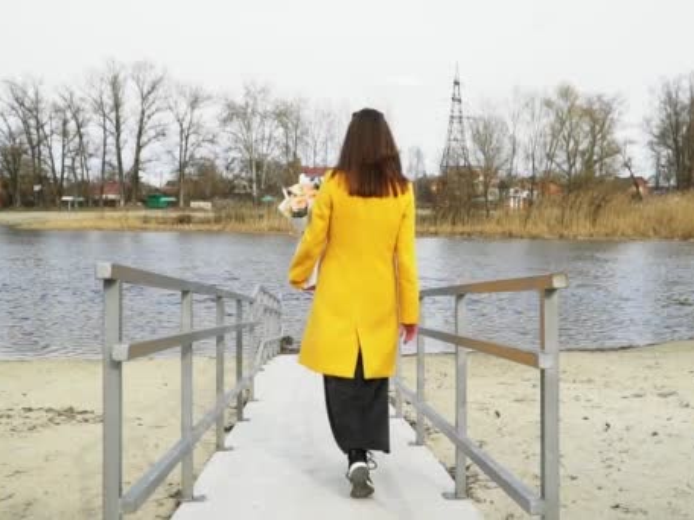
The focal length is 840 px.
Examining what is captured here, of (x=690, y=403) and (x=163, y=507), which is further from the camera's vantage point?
(x=690, y=403)

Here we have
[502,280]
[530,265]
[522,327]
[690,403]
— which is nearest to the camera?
[502,280]

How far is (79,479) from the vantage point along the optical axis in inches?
191

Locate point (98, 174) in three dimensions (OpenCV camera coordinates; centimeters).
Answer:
(-2053, -710, 7046)

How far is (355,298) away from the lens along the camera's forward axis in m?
3.53

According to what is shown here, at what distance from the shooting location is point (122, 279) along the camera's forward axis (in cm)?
240

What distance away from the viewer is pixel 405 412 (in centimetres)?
676

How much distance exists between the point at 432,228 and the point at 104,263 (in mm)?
37246

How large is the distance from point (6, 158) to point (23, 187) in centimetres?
537

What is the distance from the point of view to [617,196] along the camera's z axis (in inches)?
1397

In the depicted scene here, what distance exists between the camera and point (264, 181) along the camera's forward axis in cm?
6389

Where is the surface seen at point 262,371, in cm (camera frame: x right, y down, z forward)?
(-82, 109, 825)

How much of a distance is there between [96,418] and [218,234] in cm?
3710

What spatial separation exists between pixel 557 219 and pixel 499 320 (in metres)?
20.8

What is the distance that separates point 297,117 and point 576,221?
3381 cm

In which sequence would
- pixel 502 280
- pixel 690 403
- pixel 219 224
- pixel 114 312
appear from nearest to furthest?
pixel 114 312, pixel 502 280, pixel 690 403, pixel 219 224

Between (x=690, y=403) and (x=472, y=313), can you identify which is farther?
(x=472, y=313)

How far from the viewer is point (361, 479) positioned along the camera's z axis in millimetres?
3506

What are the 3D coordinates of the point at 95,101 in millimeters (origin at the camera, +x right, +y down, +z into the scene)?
(-19425, -12277, 65854)

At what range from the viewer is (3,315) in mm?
15491

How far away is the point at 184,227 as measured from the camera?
155 ft

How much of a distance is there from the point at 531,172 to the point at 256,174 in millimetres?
23801

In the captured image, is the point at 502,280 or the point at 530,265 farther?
the point at 530,265
